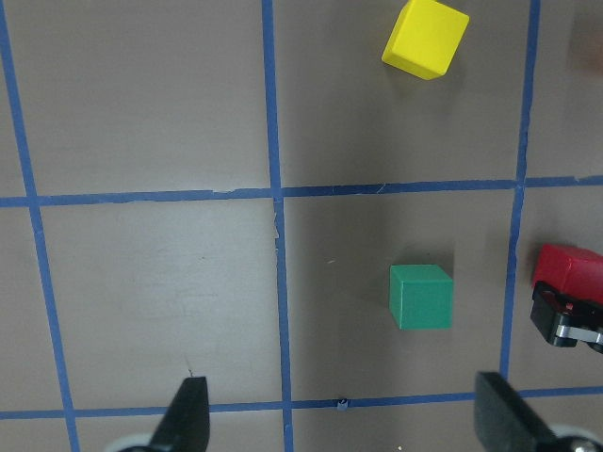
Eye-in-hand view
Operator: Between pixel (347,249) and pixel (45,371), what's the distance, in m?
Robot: My estimate is 0.35 metres.
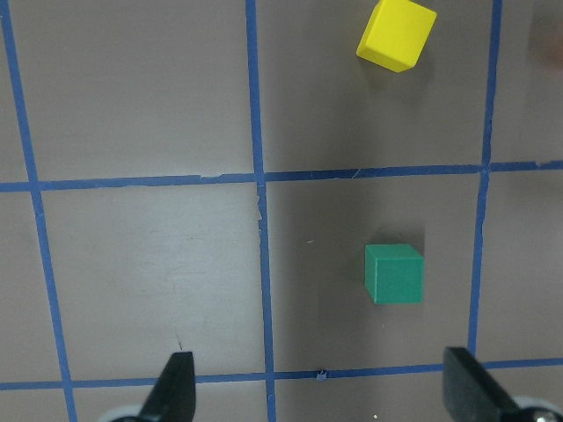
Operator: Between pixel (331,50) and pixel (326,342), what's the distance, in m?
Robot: My estimate is 0.32 metres.
